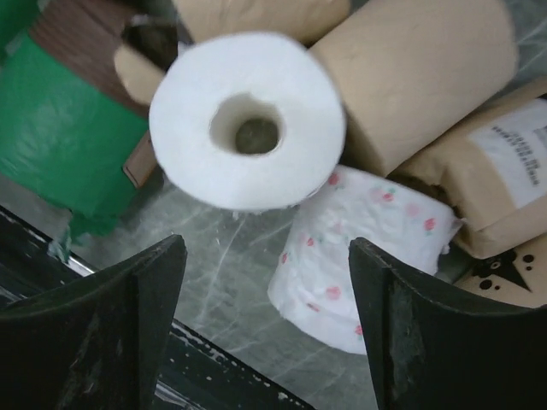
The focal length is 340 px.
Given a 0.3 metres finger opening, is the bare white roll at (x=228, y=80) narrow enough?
yep

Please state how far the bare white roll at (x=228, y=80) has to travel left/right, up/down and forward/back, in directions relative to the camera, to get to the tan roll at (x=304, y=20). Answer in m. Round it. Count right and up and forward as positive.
0.05, 0.05, 0.03

